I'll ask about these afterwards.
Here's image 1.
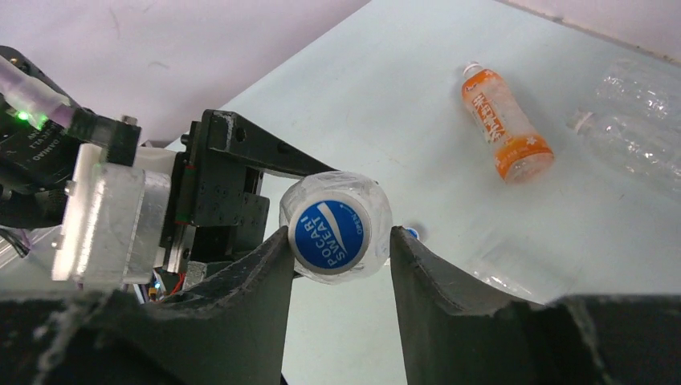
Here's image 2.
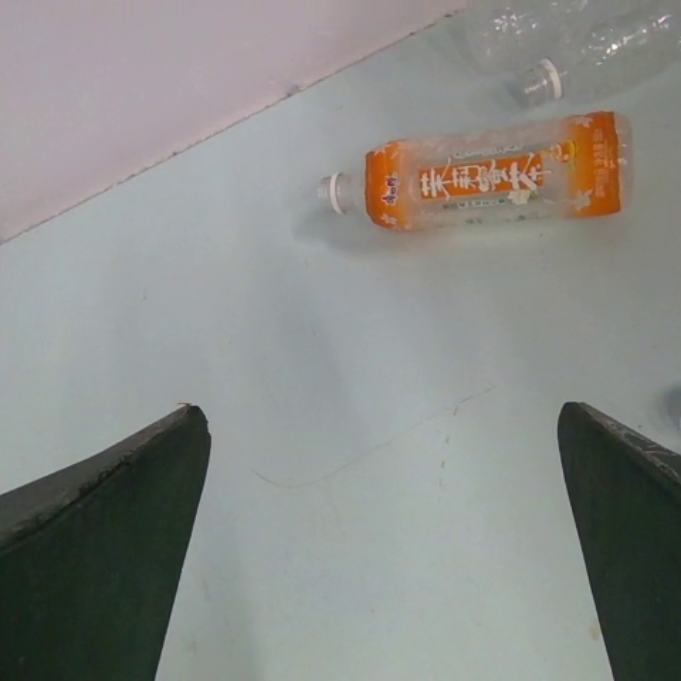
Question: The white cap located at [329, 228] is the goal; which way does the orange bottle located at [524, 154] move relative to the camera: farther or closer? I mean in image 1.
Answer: closer

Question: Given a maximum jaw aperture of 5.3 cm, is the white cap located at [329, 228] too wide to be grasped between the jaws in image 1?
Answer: no

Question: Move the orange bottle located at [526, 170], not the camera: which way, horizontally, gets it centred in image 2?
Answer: left

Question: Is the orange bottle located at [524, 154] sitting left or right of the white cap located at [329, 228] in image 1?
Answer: right

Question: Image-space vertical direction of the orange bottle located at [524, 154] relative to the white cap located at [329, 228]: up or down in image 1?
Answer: up

